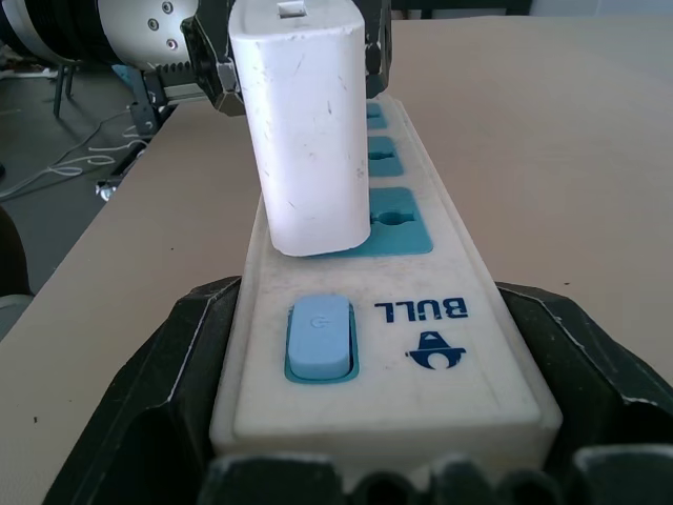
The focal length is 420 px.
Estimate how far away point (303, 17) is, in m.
0.07
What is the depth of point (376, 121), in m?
0.16
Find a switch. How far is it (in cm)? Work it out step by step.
Pixel: (317, 334)
Opposite edges: (287, 337), (351, 338)
Apparent size = √((351 - 287)² + (338 - 337)²) = 64 px
Actual size ≈ 1.1 cm
Depth = focal length × actual size / apparent size = 420 × 1.1 / 64 = 7.2 cm
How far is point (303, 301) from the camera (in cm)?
7.7
